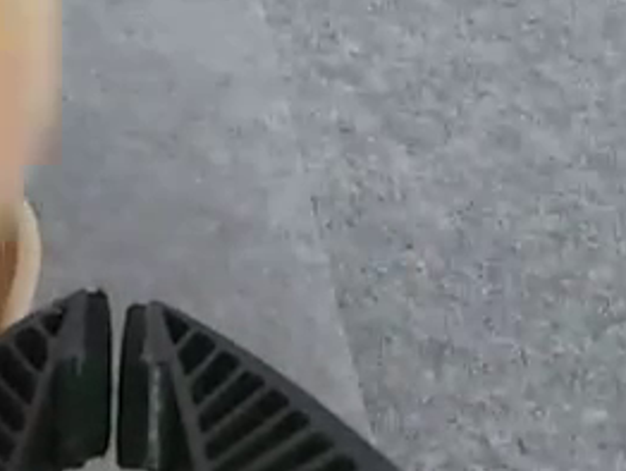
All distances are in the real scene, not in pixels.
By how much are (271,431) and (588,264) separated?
30.4cm

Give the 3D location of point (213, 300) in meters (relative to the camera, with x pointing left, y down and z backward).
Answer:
(0.030, 0.020, -0.332)

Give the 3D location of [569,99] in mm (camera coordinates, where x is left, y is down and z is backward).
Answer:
(-101, -55, -438)

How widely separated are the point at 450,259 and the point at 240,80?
0.10 meters

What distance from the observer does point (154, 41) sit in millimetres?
377

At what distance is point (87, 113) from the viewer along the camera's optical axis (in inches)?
13.90

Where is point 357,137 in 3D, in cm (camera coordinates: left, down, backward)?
(-1.6, -3.5, -38.7)

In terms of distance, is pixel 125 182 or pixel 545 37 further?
pixel 545 37

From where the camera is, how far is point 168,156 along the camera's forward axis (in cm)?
35.4

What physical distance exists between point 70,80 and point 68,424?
25.7cm

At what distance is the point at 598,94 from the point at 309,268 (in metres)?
0.16

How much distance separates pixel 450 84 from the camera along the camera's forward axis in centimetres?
41.9

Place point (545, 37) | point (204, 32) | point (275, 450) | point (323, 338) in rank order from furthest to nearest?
point (545, 37) → point (204, 32) → point (323, 338) → point (275, 450)

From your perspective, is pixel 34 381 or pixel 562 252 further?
pixel 562 252

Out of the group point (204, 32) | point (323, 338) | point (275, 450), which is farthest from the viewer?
point (204, 32)

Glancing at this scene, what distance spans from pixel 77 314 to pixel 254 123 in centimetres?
25.5

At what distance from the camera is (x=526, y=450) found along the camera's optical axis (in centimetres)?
34.4

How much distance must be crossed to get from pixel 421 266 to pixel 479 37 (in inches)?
4.77

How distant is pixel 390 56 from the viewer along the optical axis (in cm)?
41.6

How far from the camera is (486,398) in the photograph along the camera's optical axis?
13.70 inches

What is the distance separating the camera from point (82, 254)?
0.33 meters

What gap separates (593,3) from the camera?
480 millimetres

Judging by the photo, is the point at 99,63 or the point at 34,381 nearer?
the point at 34,381
